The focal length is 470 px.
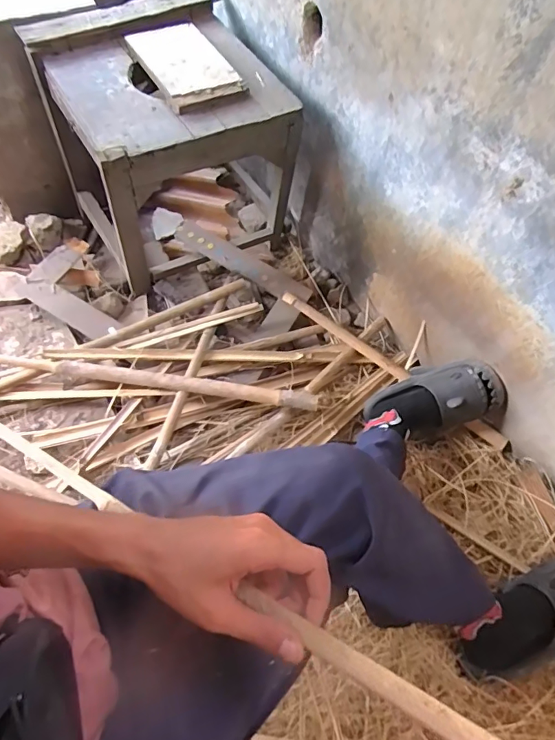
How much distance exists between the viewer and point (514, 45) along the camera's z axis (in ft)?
1.922

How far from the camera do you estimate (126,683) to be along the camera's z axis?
502 mm

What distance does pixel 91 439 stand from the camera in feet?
3.129

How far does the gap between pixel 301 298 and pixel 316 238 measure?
0.198m

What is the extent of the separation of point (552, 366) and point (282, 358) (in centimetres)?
53.7

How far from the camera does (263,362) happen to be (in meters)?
1.074

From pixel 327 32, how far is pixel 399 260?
1.512 ft

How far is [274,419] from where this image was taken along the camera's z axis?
102.4 cm

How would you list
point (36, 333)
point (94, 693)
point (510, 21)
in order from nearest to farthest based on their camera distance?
point (94, 693), point (510, 21), point (36, 333)

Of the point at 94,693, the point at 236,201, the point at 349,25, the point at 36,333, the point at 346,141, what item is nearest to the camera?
the point at 94,693

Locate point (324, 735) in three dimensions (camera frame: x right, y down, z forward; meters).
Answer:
(0.072, 0.551, 0.746)

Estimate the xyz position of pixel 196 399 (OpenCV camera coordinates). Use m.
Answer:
(-0.177, 0.061, 1.023)

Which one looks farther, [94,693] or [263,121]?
[263,121]

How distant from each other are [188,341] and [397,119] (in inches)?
24.41

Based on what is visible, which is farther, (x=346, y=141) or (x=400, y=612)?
(x=346, y=141)

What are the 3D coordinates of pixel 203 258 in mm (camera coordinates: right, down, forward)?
(-189, -290, 1184)

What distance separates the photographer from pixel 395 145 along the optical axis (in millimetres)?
846

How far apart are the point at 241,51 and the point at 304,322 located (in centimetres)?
62.5

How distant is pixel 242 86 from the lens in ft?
3.010

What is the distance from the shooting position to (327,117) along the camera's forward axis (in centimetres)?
94.8

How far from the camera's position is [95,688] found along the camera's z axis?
1.537 ft

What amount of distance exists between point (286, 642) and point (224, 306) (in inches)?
33.74
